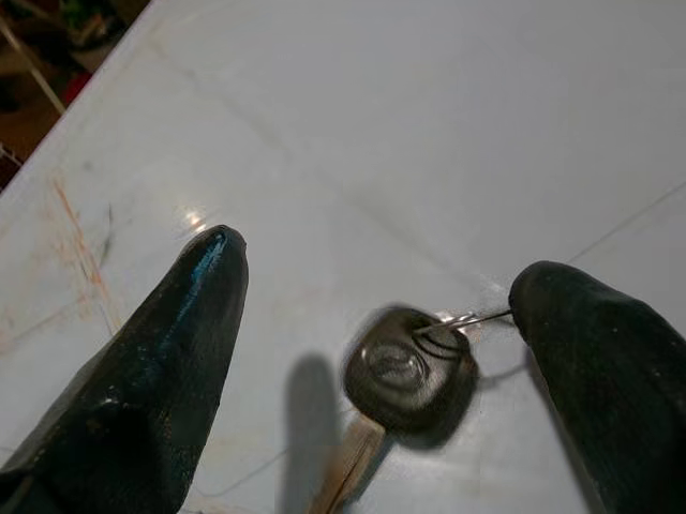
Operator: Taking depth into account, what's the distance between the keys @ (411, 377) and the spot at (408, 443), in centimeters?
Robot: roughly 1.7 centimeters
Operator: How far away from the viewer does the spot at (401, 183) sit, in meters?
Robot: roughly 0.172 meters
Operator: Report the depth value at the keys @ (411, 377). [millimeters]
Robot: roughly 119 millimeters
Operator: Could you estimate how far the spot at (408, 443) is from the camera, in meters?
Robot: roughly 0.115 meters
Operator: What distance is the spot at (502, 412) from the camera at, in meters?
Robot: roughly 0.113 meters
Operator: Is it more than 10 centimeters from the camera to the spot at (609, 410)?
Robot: no
